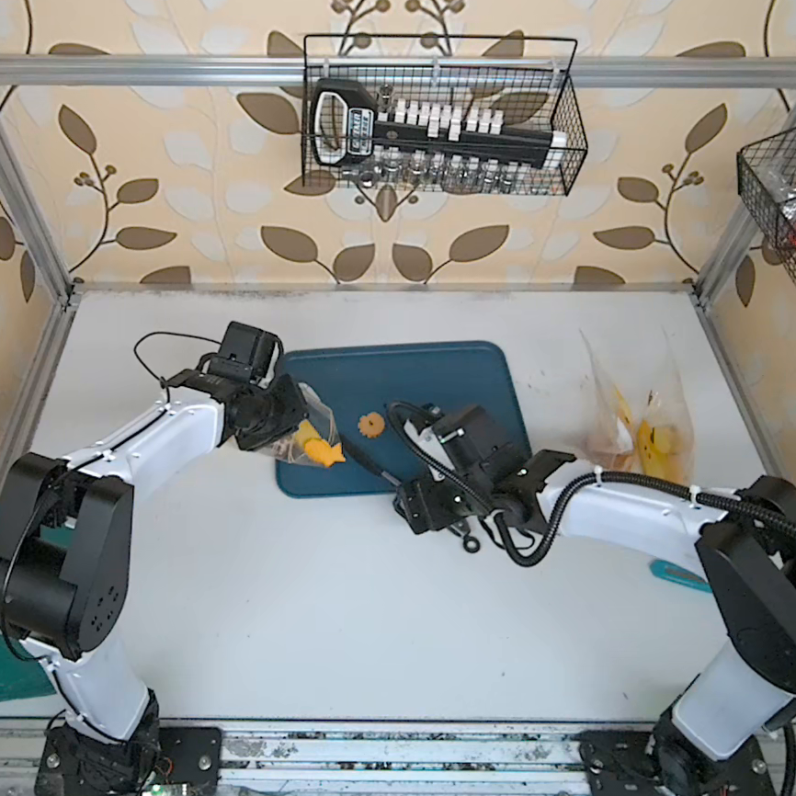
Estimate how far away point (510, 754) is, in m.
0.766
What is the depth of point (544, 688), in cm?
80.8
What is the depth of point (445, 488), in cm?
81.1
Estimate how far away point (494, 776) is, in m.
0.749
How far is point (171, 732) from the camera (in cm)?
77.0
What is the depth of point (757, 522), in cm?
52.1
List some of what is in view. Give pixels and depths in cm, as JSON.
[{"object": "aluminium base rail", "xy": [485, 775], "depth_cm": 75.2}]
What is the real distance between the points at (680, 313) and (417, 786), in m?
0.888
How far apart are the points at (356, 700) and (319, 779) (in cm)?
9.1
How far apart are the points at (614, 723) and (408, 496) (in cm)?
35.1
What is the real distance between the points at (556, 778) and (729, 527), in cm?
42.7
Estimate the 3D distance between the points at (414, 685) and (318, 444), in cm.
34.4
